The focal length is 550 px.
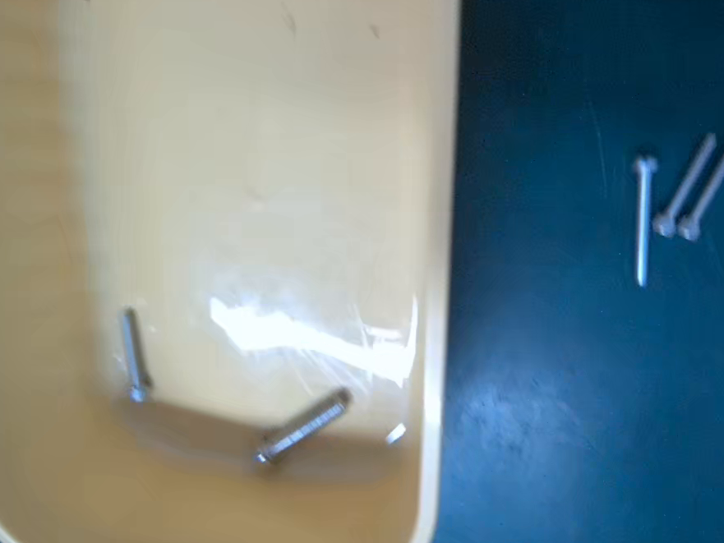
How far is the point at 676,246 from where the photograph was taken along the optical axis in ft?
0.64

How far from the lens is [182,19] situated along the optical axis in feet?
0.74

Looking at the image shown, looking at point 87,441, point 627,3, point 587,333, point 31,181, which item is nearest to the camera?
point 627,3

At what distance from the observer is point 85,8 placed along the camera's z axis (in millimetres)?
227

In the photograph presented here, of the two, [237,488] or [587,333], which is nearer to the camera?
[587,333]

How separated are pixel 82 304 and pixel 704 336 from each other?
10.14 inches

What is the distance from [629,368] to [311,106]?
0.515 feet

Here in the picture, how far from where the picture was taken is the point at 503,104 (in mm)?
202

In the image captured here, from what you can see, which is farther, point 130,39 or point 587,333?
point 130,39

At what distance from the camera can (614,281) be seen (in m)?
0.20

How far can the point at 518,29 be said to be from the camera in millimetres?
197

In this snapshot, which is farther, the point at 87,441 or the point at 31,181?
the point at 87,441

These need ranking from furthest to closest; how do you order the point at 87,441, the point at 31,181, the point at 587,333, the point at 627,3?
1. the point at 87,441
2. the point at 31,181
3. the point at 587,333
4. the point at 627,3

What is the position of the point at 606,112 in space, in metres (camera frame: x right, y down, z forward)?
(0.090, -0.054, 0.194)

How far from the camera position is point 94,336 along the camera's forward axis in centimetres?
26.0

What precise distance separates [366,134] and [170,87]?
79 mm

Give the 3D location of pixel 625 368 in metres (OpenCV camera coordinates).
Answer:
(0.107, 0.036, 0.208)

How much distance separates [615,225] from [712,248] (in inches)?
1.46

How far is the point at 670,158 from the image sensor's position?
0.19m

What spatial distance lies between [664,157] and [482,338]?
0.306 ft

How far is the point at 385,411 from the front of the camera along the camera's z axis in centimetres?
23.3

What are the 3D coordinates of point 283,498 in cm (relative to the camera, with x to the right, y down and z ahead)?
(-3.2, 9.1, 24.1)

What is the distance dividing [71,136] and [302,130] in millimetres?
92
